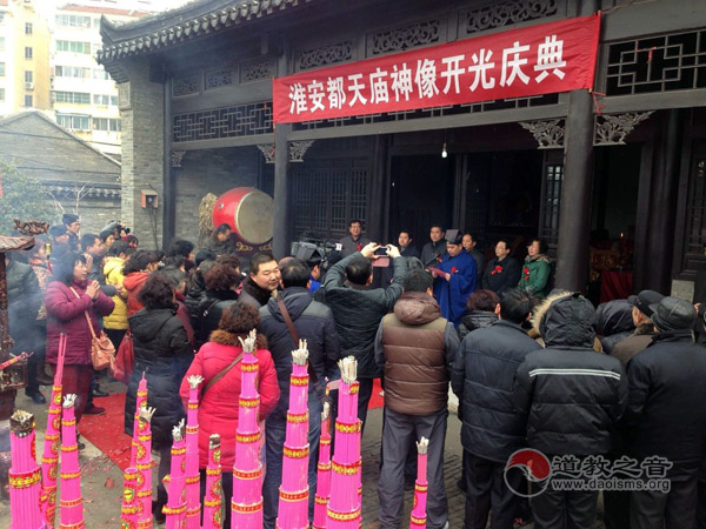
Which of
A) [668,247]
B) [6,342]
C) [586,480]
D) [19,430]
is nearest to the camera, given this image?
[19,430]

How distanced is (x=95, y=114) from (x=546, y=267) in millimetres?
53109

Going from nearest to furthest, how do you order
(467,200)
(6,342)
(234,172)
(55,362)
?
1. (6,342)
2. (55,362)
3. (467,200)
4. (234,172)

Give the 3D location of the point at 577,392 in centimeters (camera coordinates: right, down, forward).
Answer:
(119, 68, 299)

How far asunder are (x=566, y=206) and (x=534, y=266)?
1505 millimetres

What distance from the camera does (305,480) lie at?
5.70ft

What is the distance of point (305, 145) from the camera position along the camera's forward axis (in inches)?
329

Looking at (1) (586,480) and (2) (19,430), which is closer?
(2) (19,430)

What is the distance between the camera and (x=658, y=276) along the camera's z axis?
627 centimetres

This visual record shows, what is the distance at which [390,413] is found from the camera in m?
3.90

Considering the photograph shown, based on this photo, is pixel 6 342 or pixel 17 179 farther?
pixel 17 179

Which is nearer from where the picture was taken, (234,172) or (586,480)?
(586,480)

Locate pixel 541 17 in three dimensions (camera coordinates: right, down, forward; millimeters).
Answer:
(1900, -2492, 5652)

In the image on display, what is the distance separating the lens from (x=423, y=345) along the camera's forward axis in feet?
12.0

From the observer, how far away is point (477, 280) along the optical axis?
26.0 ft

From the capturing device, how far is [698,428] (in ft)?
10.2

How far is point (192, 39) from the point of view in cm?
883

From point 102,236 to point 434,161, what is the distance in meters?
5.51

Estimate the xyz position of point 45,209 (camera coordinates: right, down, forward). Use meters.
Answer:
(-8.55, -1.52, 15.61)

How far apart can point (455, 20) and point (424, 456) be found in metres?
5.93

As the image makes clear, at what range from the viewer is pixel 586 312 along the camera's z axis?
3045mm

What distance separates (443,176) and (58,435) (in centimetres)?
809

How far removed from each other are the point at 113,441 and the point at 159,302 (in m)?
2.12
